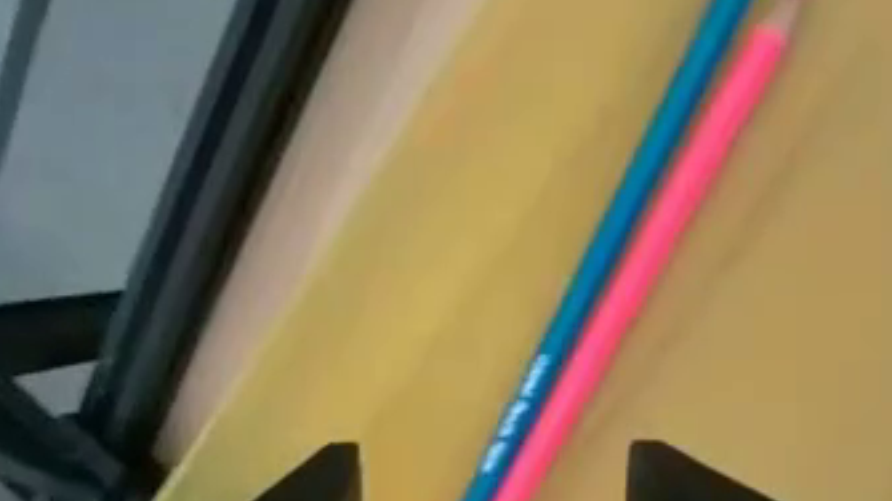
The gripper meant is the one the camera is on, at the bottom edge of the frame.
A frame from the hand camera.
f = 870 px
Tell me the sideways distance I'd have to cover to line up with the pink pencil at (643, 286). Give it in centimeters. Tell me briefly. Best guess: 4.2 cm right.
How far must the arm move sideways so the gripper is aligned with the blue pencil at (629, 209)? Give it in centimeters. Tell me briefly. It's 3.8 cm right.
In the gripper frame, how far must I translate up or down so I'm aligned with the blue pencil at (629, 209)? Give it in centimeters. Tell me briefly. Nudge it 1.5 cm up.
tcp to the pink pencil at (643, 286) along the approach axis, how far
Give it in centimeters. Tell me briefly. Around 9.7 cm forward.
